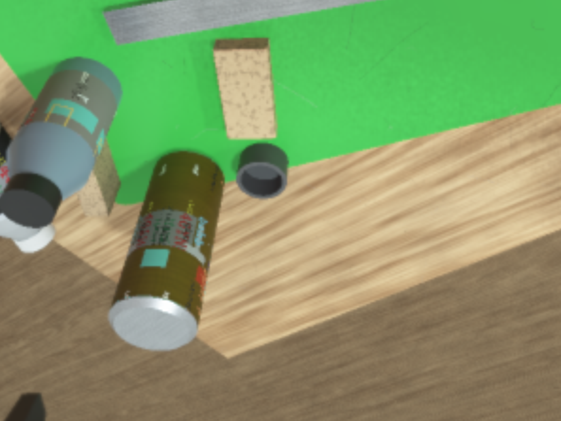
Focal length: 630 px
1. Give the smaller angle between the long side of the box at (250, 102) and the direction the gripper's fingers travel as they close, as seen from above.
85°
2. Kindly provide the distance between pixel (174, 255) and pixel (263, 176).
107 millimetres
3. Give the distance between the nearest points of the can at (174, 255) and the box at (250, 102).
30 millimetres
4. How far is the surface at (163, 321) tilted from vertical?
89°
